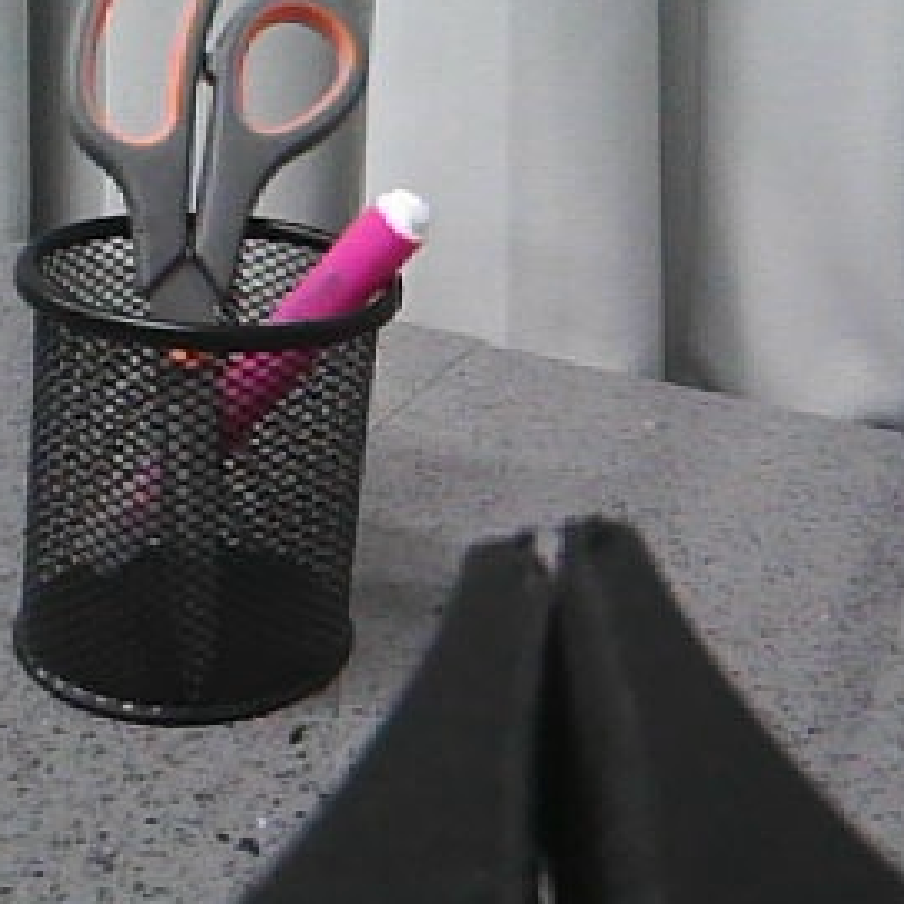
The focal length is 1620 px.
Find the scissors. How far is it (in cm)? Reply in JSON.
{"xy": [184, 270], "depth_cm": 41.2}
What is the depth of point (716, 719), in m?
0.085
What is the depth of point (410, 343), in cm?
63.6
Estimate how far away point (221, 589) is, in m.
0.374
